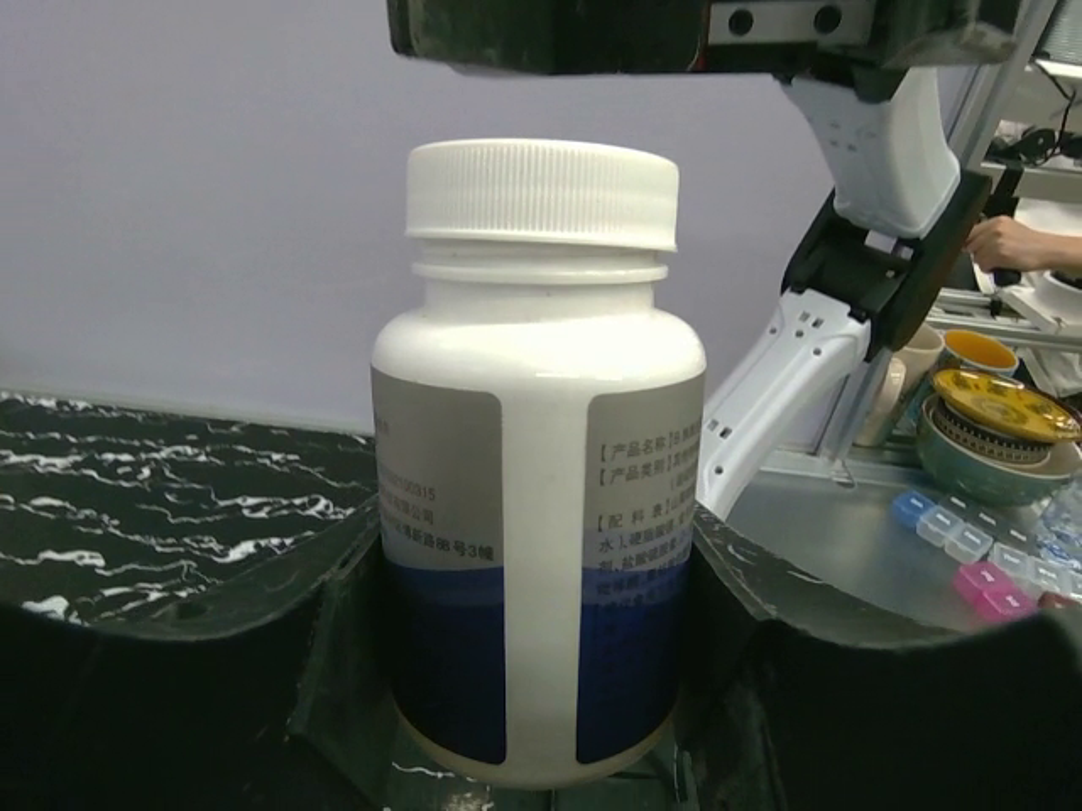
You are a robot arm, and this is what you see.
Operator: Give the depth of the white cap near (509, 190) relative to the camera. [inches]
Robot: ~3.1 in.
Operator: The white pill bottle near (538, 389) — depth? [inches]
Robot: ~3.1 in.
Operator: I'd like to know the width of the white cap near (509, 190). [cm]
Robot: ~1.2 cm.
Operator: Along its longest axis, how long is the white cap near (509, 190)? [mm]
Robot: ~37 mm.
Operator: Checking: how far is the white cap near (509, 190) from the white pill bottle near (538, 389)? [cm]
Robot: ~2.4 cm.
